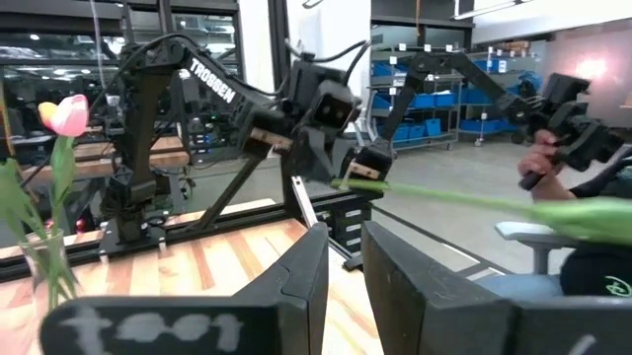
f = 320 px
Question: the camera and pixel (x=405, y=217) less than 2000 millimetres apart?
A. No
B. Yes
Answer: A.

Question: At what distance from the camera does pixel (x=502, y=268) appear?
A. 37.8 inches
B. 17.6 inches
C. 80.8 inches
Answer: C.

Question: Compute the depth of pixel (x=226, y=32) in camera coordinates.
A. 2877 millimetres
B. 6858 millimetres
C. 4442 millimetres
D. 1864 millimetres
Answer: C.

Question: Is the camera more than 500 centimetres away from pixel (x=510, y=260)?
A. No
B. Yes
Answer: A.

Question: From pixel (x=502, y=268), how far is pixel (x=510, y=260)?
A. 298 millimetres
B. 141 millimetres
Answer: B.

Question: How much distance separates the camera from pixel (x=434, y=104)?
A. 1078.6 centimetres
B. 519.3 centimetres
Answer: B.

